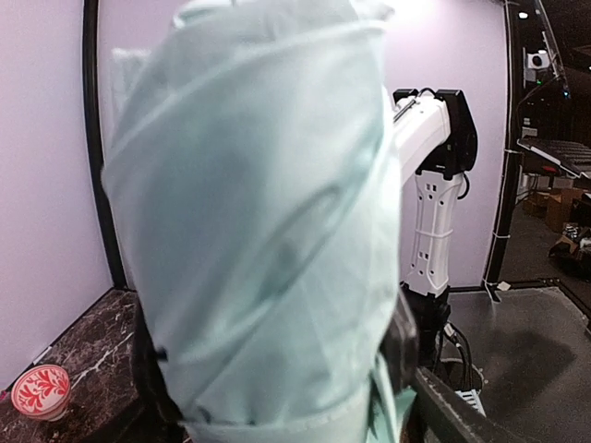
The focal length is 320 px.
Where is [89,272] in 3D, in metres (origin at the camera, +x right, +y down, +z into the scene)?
(-0.525, 0.132, 0.719)

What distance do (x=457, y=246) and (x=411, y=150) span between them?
495 millimetres

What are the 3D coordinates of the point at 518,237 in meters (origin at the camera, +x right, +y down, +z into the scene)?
(2.596, 0.168, 2.914)

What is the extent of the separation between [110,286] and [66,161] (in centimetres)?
37.9

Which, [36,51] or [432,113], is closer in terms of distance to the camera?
[432,113]

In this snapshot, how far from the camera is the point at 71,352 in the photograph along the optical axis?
0.516m

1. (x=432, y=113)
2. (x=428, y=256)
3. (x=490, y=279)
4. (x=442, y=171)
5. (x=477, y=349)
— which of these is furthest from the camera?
(x=490, y=279)

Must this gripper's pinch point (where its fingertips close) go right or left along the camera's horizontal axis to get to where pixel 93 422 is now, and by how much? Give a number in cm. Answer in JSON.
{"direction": "left", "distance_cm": 31.1}

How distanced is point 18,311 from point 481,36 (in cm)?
115.3

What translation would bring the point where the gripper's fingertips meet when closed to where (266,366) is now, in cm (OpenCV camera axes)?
(-0.6, -3.1, -4.6)

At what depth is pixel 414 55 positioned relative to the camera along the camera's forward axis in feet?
1.880

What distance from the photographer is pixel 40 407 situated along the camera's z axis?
35.0 cm

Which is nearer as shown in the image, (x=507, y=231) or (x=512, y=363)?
(x=512, y=363)

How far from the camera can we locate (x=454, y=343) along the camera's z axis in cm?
51.2

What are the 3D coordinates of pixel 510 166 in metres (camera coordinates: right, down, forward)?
(0.507, -0.128, 0.592)

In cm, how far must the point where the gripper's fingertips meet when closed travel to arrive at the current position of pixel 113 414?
48.3

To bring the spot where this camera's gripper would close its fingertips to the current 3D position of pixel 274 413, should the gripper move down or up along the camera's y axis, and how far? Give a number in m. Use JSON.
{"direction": "up", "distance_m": 0.022}

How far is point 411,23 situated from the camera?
55.0cm

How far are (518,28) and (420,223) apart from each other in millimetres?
544

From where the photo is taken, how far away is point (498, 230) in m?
0.646

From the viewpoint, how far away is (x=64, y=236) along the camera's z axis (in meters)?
0.629

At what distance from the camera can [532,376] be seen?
16.10 inches

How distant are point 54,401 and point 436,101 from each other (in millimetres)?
724

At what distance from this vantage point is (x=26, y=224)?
20.02 inches

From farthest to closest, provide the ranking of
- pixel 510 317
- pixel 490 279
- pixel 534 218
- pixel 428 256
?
pixel 534 218, pixel 490 279, pixel 510 317, pixel 428 256

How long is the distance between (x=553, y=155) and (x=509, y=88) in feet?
0.608

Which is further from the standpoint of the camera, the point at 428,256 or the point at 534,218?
the point at 534,218
